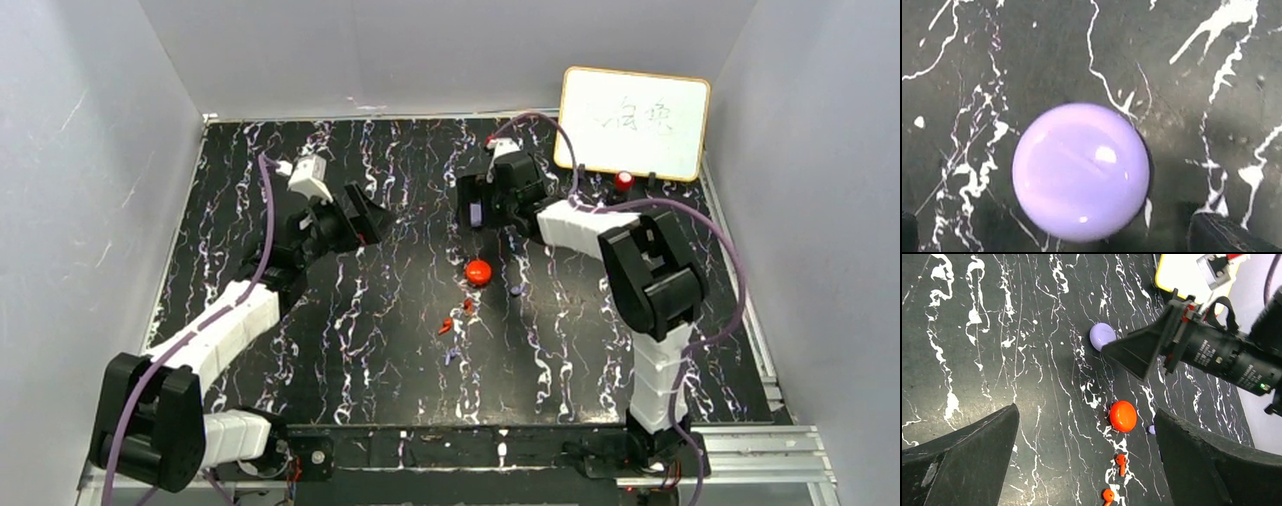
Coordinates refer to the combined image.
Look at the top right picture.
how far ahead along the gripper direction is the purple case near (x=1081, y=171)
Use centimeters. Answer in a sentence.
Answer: Ignoring sideways offset, the purple case near (x=1081, y=171) is ahead of the fingertips along the gripper's axis by 1.8 cm.
